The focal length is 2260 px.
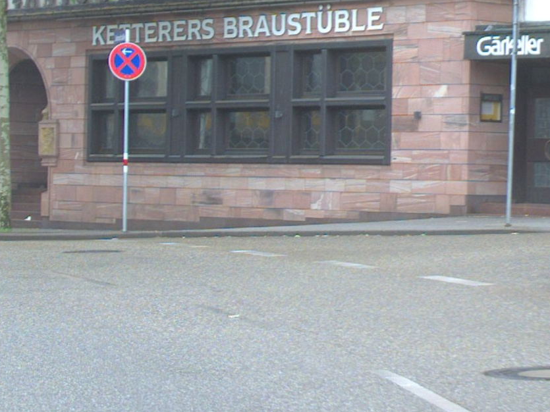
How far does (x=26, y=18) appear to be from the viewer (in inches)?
1630

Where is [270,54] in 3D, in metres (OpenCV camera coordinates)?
(-0.08, -2.82, 42.20)

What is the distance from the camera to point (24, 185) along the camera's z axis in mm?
41484

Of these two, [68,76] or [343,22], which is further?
[68,76]

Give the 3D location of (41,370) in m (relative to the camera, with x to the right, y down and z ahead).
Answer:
(-1.52, 1.07, 14.84)

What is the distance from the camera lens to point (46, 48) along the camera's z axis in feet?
158

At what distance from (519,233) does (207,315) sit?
1318 centimetres

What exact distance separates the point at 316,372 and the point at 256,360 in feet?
2.54

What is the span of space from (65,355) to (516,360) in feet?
10.4

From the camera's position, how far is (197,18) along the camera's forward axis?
44.1m

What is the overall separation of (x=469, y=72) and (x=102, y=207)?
11156 mm

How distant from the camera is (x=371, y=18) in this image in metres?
40.0

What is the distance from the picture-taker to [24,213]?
41.5 meters

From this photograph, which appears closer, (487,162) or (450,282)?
(450,282)

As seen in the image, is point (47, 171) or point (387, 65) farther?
point (47, 171)

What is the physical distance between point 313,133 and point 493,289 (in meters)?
19.4

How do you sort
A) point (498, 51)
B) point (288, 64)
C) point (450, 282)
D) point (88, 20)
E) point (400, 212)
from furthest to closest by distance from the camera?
point (88, 20), point (288, 64), point (400, 212), point (498, 51), point (450, 282)

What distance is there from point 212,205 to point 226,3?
3.91 meters

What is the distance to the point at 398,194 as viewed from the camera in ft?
129

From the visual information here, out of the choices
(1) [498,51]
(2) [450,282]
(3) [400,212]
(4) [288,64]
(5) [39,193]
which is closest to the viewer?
(2) [450,282]

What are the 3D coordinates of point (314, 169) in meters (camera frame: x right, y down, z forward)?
(0.72, -0.66, 41.29)

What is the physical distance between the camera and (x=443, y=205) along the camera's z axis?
38573 millimetres

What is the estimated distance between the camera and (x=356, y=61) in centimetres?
4075
